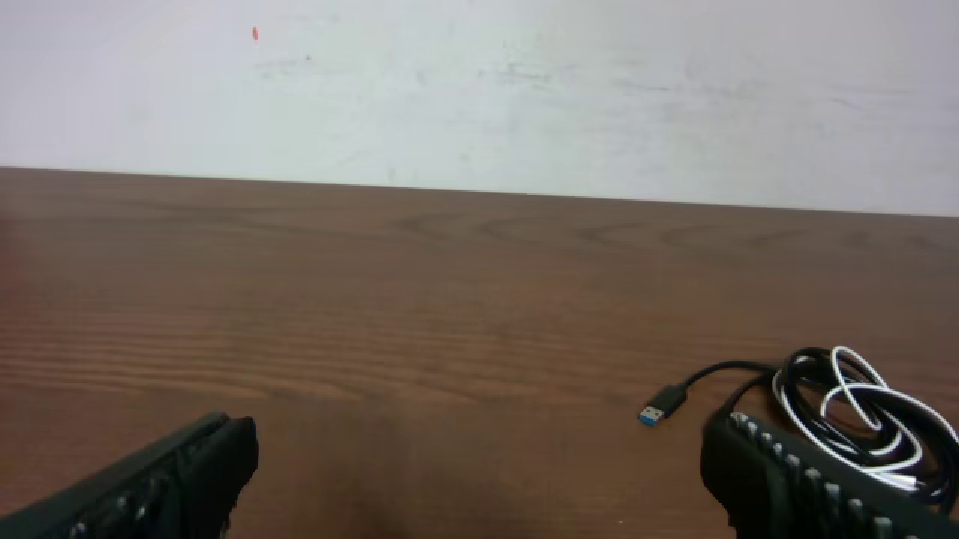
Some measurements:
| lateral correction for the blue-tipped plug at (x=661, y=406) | right |
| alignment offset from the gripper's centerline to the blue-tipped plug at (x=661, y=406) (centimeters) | right by 11.9, down by 15.2 |
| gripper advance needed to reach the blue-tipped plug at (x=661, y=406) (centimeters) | 18.1 |
